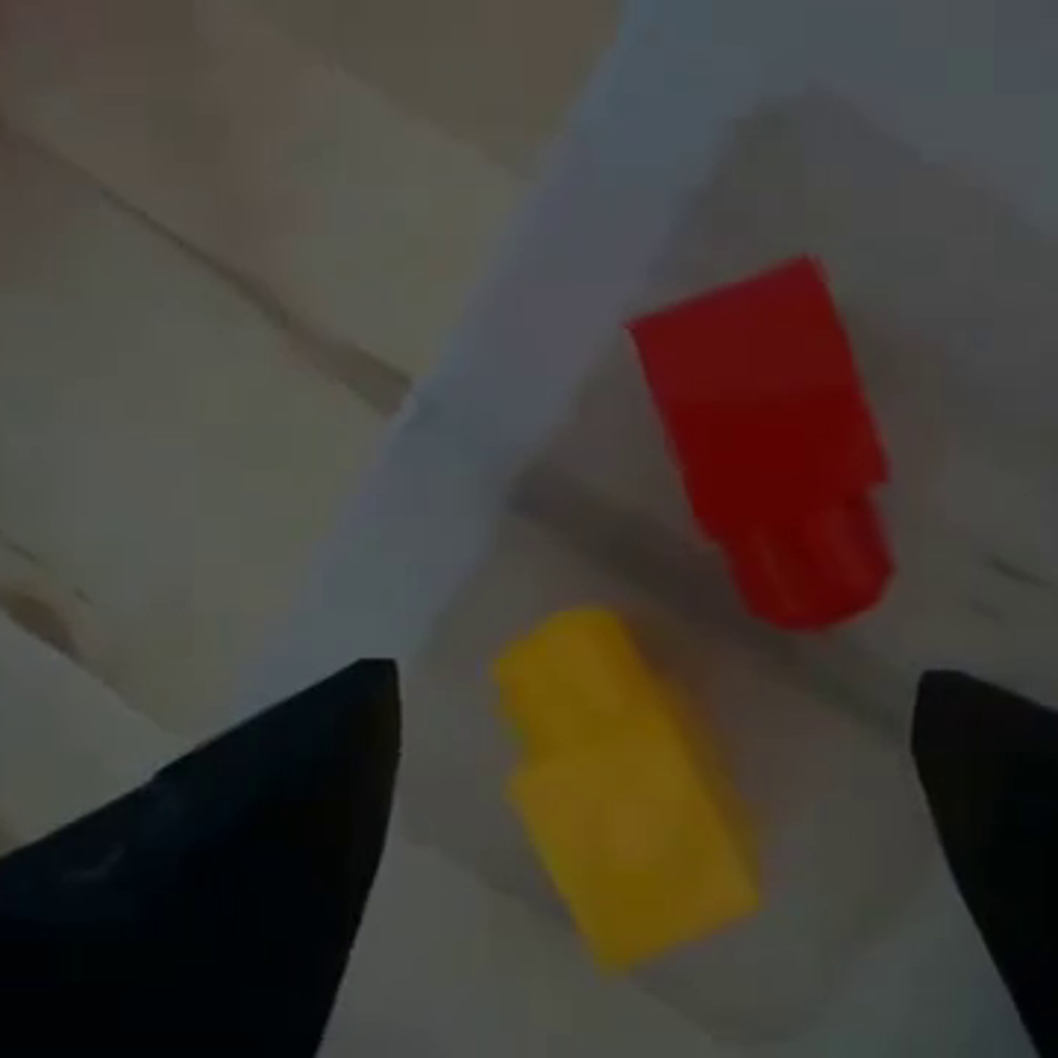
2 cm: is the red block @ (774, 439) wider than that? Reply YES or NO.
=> YES.
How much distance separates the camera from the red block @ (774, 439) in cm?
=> 15.3
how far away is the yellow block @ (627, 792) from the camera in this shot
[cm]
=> 16.2
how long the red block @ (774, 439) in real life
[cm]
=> 5.8
